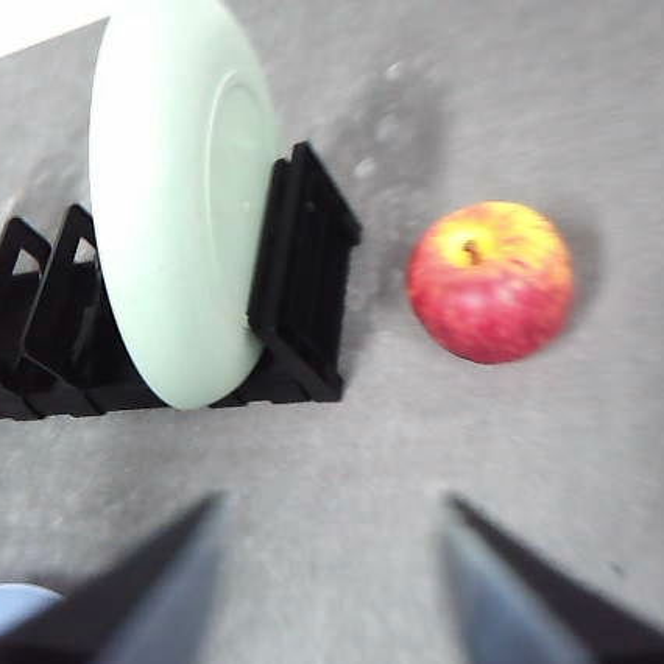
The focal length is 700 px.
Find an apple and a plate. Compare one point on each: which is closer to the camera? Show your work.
Apple: pixel (488, 271), depth: about 30.5 cm
Plate: pixel (184, 131), depth: about 26.2 cm
Compare the depths: 26.2 < 30.5
Closer to the camera: plate
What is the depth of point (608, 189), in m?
0.37
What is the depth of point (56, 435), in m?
0.46
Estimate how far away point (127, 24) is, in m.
0.25
